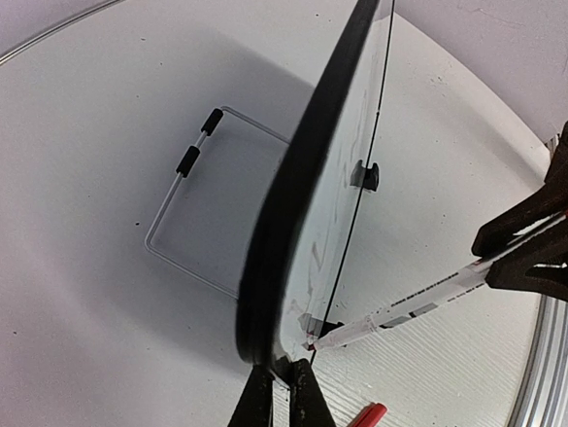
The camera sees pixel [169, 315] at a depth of 22.5 cm.
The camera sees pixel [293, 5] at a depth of 45.7 cm.
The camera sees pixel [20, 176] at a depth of 22.9 cm.
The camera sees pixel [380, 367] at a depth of 25.2 cm.
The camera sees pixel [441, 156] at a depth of 38.9 cm.
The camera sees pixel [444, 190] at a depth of 36.4 cm.
